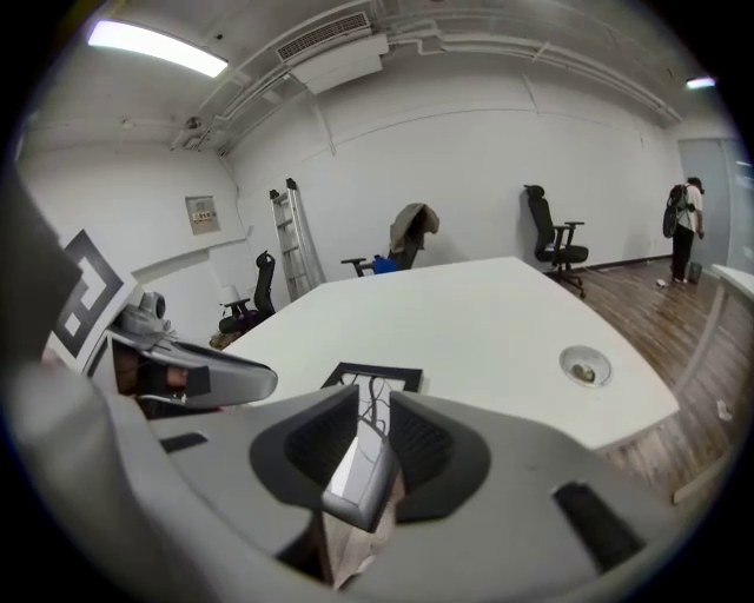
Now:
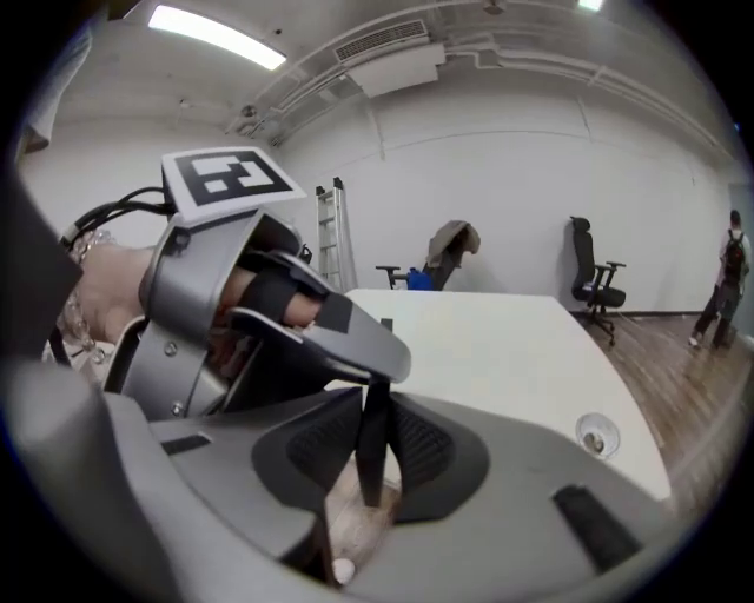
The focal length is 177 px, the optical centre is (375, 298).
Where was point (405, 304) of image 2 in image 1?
[374, 288]
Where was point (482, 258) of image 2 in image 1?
[443, 235]
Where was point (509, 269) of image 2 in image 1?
[471, 243]
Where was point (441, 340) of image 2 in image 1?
[408, 312]
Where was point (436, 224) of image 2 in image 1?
[394, 211]
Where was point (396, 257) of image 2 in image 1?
[360, 248]
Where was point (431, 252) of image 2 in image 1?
[393, 238]
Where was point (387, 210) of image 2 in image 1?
[344, 204]
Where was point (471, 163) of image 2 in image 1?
[421, 146]
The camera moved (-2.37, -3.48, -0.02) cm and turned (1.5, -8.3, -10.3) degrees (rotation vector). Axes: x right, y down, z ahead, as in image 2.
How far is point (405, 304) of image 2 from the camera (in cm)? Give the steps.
Same point in image 1: (374, 288)
Lens distortion: small
Corrected for the turn = (374, 288) rotated by (-1.5, 8.3, 10.3) degrees = (401, 295)
Shift in y = 295 - 304 = -9 px, too small to triangulate
Depth by eye ≈ 58.2 cm
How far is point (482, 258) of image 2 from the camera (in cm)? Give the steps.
Same point in image 1: (443, 235)
Lens distortion: too large to triangulate
Depth by eye ≈ 186.3 cm
